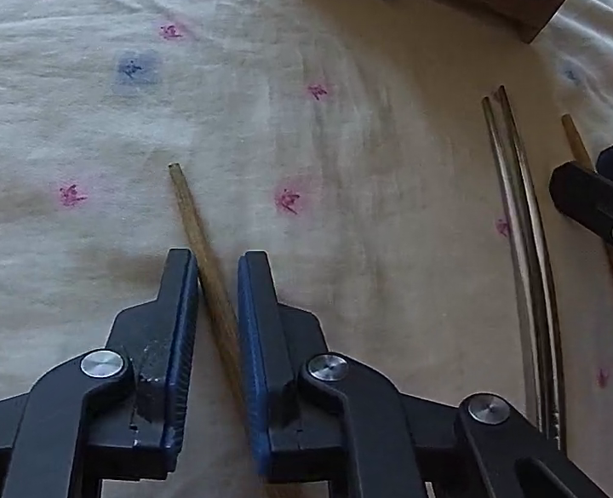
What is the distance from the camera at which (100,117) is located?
0.135 metres

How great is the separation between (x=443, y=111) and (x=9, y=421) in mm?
162

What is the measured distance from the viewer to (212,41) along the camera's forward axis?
0.157 metres

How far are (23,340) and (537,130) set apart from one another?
0.190 meters

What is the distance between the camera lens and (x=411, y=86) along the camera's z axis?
0.585ft

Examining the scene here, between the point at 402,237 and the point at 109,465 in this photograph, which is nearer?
the point at 109,465

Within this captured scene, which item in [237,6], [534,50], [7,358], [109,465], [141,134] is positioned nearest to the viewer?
[109,465]

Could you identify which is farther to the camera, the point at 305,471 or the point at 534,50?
the point at 534,50

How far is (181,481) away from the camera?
11.1 centimetres

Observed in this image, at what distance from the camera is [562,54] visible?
0.221 meters

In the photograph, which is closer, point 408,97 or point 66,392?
point 66,392

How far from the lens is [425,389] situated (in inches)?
5.46

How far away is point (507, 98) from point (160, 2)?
13.6 cm

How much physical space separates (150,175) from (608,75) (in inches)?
9.10

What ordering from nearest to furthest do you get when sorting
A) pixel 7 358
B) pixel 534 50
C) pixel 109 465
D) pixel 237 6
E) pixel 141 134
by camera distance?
pixel 109 465, pixel 7 358, pixel 141 134, pixel 237 6, pixel 534 50

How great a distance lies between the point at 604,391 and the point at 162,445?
154 millimetres

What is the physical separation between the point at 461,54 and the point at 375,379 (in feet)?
0.508

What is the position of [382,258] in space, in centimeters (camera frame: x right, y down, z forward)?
(2.2, 0.3, 14.9)

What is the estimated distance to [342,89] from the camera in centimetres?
16.7

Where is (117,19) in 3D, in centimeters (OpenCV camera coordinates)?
(-6.0, -7.3, 14.9)

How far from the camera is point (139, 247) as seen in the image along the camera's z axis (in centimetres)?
12.7

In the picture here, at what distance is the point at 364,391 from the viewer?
0.273 feet

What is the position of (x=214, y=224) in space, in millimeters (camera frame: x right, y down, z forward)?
(-24, -6, 136)
